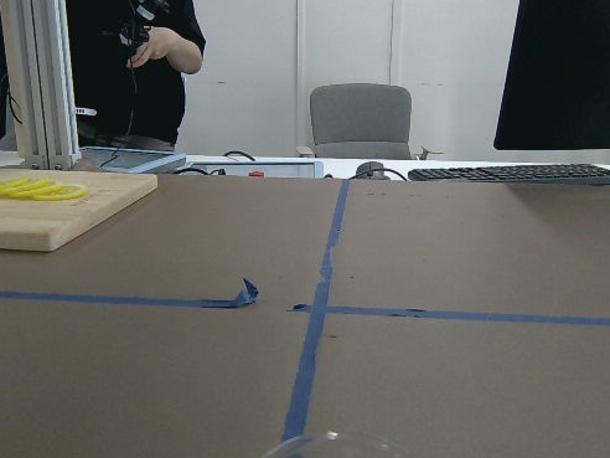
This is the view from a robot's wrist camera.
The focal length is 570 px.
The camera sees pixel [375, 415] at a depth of 28.5 cm.
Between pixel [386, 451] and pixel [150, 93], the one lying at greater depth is pixel [150, 93].
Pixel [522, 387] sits 30.7 cm from the camera.
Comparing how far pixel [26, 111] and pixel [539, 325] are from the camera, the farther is pixel [26, 111].
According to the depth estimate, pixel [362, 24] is 250.6 cm from the camera.
